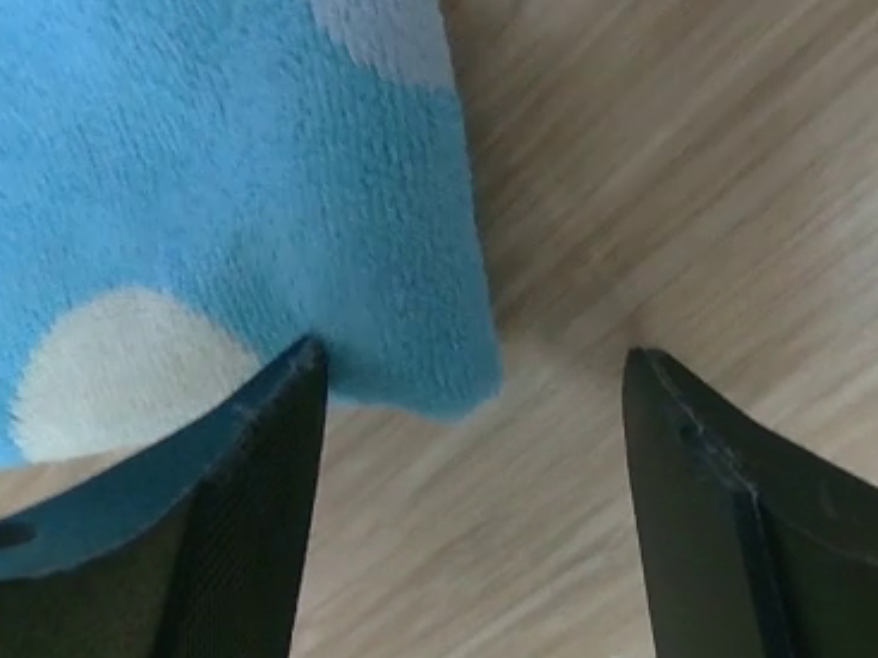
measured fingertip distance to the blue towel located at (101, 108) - 7.1 cm
